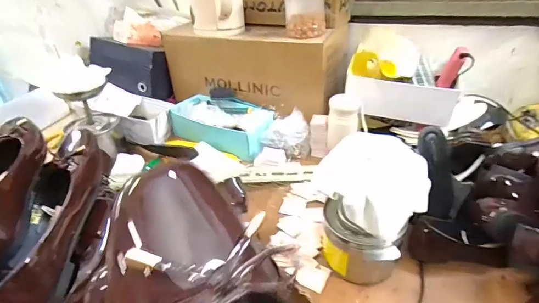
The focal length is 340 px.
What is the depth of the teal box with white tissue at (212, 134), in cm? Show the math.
Edges: (169, 110), (263, 145)
True size ≈ 29.3 cm
Size in pixels = √((263 - 169)² + (145 - 110)²) = 100 px
Distance from the camera = focal length · true size / size in pixels = 340 · 29.3 / 100 = 99.6 cm
